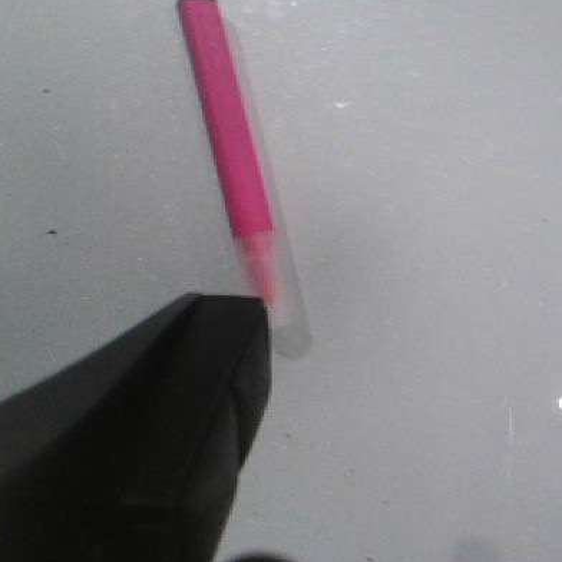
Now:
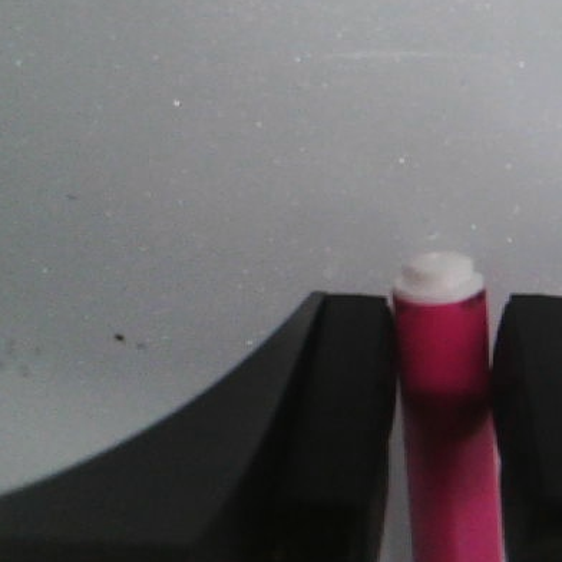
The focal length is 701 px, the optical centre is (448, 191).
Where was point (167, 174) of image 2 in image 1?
[59, 22]
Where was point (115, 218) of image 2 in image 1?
[40, 46]
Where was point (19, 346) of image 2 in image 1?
[6, 112]
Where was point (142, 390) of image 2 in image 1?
[63, 118]
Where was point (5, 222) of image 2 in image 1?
out of view
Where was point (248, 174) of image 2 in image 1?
[93, 12]
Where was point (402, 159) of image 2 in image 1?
out of view
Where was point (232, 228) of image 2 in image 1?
[90, 37]
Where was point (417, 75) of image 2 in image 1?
out of view
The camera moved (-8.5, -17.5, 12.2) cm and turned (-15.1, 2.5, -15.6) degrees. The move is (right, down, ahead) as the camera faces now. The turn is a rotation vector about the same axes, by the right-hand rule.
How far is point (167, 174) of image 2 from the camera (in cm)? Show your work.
Match in image 1: (59, 22)
Lens distortion: small
Corrected for the turn = (59, 22) rotated by (15.1, -2.5, 15.6) degrees = (61, -323)
Shift in y = -323 − 174 = -497 px
Pixels from centre = -323 − 191 = -514 px
Depth = (focal length × move down − pixels from centre × move ahead) / shift = (701 × (-17.5) − (-514) × 12.2) / (-497) = (-12267.5 − (-6270.8)) / (-497) = -5996.7 / (-497) = 12.1 cm
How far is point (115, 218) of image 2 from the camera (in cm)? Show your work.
Match in image 1: (40, 46)
Lens distortion: small
Corrected for the turn = (40, 46) rotated by (15.1, -2.5, 15.6) degrees = (35, -299)
Shift in y = -299 − 218 = -517 px
Pixels from centre = -299 − 191 = -490 px
Depth = (focal length × move down − pixels from centre × move ahead) / shift = (701 × (-17.5) − (-490) × 12.2) / (-517) = (-12267.5 − (-5978)) / (-517) = -6289.5 / (-517) = 12.2 cm
